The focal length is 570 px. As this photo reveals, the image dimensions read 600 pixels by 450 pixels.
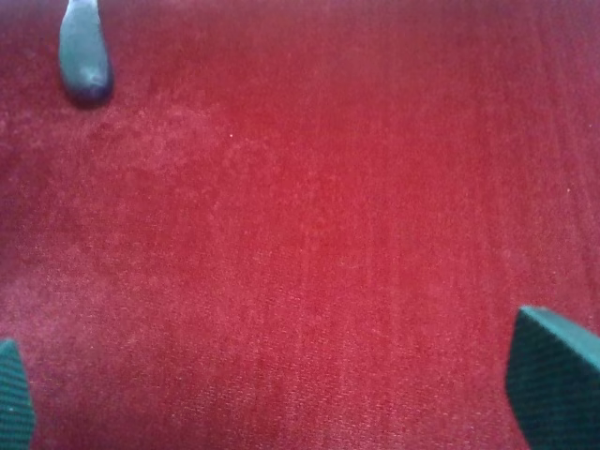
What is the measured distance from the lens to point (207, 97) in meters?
0.513

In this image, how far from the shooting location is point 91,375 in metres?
0.380

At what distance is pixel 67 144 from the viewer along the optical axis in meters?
0.492

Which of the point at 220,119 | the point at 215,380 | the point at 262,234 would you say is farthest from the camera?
the point at 220,119

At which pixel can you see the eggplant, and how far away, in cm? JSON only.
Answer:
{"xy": [85, 56], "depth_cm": 50.1}

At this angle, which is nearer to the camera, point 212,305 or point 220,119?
point 212,305

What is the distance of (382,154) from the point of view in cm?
46.5

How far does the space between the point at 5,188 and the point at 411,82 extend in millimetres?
350

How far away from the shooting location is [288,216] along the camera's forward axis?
438 mm

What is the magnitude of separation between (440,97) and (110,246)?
0.973 feet

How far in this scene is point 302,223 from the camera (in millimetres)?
434

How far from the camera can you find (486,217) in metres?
0.426

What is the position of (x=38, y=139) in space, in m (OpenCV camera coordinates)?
(-0.229, -0.084, 0.498)

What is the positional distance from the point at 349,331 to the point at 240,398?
0.083m

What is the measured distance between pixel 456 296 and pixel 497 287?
1.15 inches

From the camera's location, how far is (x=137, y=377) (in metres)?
0.377

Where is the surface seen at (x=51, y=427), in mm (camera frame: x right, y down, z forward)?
(-159, 120, 363)
